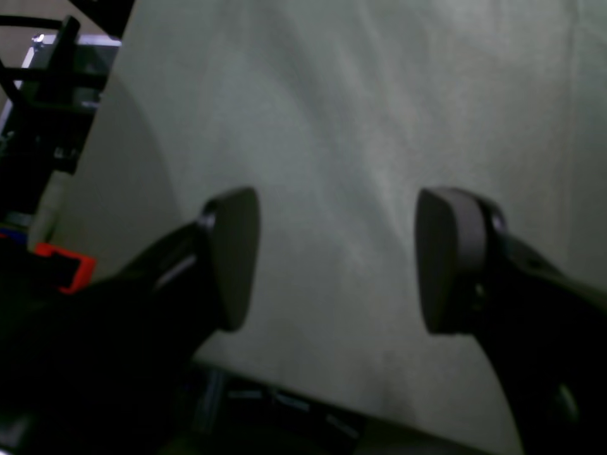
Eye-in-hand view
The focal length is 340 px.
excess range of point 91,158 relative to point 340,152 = 7.5 centimeters
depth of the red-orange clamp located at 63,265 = 26.7 centimeters
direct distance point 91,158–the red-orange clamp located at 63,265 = 9.1 centimeters
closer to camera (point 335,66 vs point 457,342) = Point 457,342
